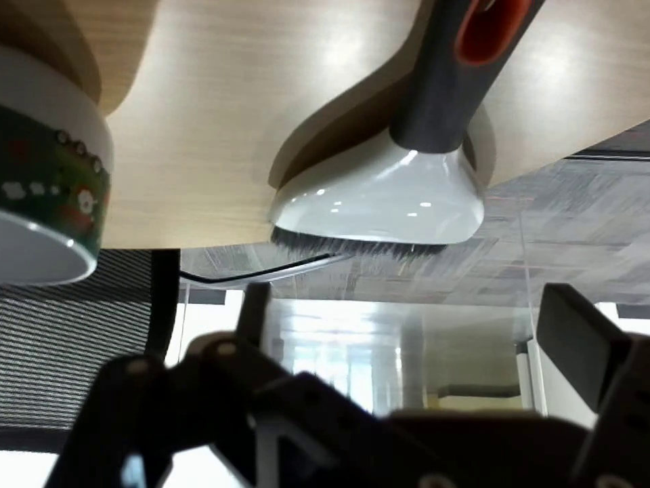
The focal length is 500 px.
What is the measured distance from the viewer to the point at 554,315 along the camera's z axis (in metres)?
0.15

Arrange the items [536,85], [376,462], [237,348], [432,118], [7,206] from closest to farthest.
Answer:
[376,462] → [237,348] → [7,206] → [432,118] → [536,85]

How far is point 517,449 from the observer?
0.288 feet

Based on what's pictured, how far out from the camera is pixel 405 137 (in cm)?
23.6

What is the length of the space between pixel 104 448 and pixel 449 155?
207 mm

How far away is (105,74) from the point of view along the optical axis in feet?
0.81

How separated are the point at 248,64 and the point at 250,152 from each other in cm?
7.9

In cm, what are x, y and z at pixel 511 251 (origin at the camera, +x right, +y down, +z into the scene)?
(97.6, 3.8, 264.0)

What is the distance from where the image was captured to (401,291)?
3439mm

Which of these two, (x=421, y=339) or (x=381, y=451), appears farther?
(x=421, y=339)

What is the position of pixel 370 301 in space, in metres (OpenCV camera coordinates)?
(0.332, 0.425, 3.700)

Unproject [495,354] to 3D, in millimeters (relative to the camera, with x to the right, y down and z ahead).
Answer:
(1474, 952, 4344)

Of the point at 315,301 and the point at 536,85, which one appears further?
the point at 315,301

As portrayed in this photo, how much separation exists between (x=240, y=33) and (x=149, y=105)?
0.08 meters

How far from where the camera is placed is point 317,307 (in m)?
3.88

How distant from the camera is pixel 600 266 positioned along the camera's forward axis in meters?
2.79

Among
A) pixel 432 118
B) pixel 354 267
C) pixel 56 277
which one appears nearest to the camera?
pixel 432 118

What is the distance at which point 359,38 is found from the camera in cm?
22.0

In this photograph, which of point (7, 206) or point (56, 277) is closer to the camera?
point (7, 206)

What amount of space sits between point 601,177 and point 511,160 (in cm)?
181.5

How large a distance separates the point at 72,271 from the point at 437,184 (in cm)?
20.2

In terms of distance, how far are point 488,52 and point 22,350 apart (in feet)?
2.23

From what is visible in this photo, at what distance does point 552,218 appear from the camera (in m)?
2.23
